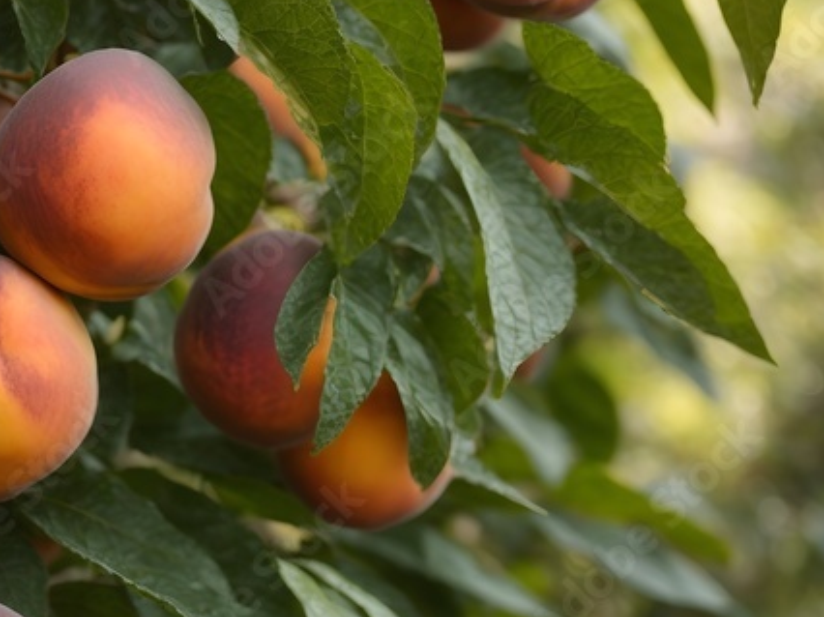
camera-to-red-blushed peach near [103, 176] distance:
29.5in
